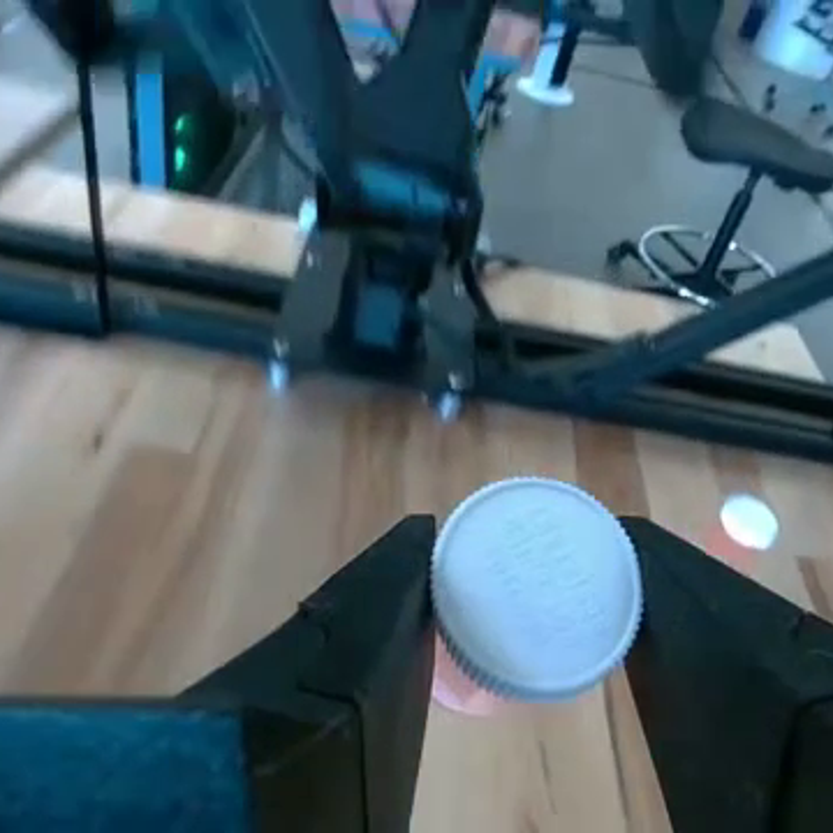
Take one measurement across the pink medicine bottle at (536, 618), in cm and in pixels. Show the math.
Physical span ≈ 2.6 cm
Edges: (536, 477), (536, 699)
Span in pixels = 699 - 477 = 222 px
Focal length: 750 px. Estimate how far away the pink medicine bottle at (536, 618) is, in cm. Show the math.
Depth = focal length × physical span / span in pixels = 750 × 2.6 / 222 = 8.8 cm
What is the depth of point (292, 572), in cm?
36.3
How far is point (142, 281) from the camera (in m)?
0.49
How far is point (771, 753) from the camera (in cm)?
6.4
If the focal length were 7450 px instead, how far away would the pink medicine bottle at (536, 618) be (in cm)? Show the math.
Depth = focal length × physical span / span in pixels = 7450 × 2.6 / 222 = 87.3 cm
